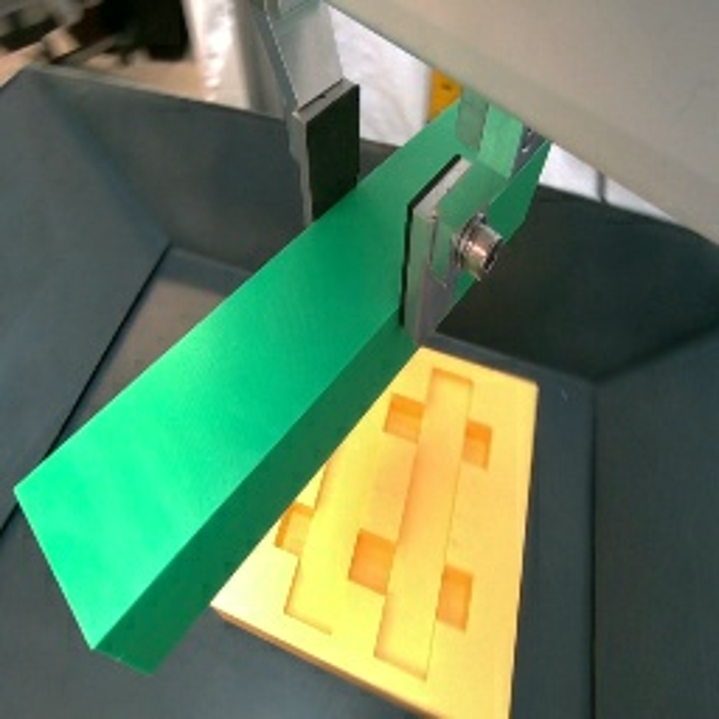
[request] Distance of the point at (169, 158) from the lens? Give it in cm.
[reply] 49.0 cm.
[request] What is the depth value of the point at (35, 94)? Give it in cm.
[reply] 47.8 cm.
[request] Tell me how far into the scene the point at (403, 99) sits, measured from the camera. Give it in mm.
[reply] 517 mm.
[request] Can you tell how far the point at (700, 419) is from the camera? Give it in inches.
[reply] 14.8 in.
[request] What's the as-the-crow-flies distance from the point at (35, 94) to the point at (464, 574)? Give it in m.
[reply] 0.575 m.
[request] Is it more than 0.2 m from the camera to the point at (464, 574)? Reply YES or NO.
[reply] YES.
